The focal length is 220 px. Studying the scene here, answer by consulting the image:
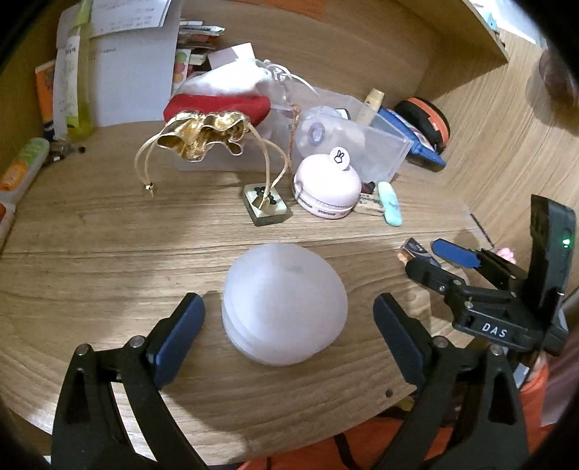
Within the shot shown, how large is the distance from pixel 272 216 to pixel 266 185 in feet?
0.08

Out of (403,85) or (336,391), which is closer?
(336,391)

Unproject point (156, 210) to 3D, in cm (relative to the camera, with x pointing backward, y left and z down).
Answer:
(-15.4, 10.4, -1.7)

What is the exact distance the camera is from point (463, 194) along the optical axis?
0.36 metres

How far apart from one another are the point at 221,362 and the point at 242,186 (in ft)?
0.49

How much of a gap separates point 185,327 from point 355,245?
15.0cm

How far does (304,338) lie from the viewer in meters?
0.09

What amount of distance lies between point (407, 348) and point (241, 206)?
15.6 cm

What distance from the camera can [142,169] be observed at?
0.18 m

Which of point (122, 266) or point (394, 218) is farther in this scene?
point (394, 218)

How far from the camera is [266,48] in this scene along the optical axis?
1.025 feet

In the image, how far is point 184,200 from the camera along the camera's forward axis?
16.9 cm

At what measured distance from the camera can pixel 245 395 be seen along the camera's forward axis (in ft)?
0.29

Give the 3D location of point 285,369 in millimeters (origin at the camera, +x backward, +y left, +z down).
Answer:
(-105, 1, 76)

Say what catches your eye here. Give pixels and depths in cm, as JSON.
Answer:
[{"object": "wooden desk", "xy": [109, 253], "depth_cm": 11.8}, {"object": "frosted white dome", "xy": [284, 304], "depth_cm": 9.6}]

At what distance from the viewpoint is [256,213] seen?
16.3 cm

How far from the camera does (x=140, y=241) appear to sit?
0.435 ft

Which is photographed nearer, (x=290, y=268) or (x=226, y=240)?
(x=290, y=268)
